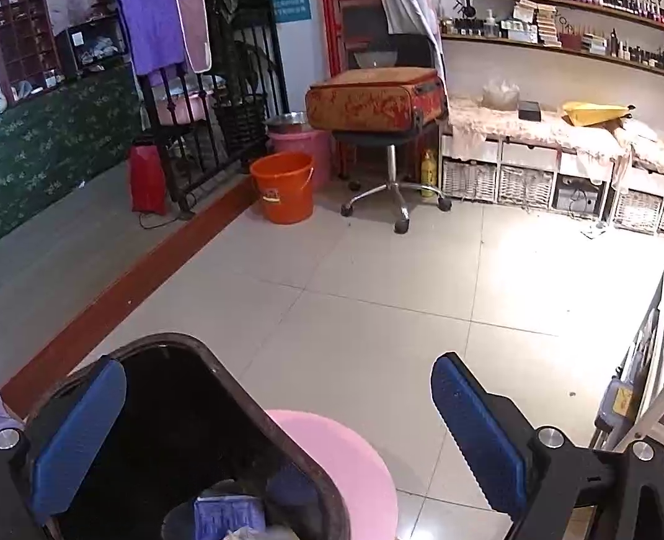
Q: Please give distance of the spot at 23,195 from the spot at 141,115. (Unit: m) Tell me briefly.
A: Approximately 1.14 m.
Q: Hey, which is nearer the camera, the spot at 590,252 or the spot at 356,384? Answer in a sentence.
A: It looks like the spot at 356,384 is nearer.
Q: Is the spot at 141,115 farther from the camera than the spot at 23,195? Yes or no?
A: yes
Q: From this vantage point, how far off is the spot at 204,278? (Unit: m) Tell me briefly.
A: Around 1.43 m.
Q: distance camera the spot at 222,85
(Unit: m) Tell me briefly.
A: Around 1.68 m.
Q: Give the depth of the spot at 230,261 relative to the camera. (Unit: m) Tell me briefly.
A: 1.52 m.
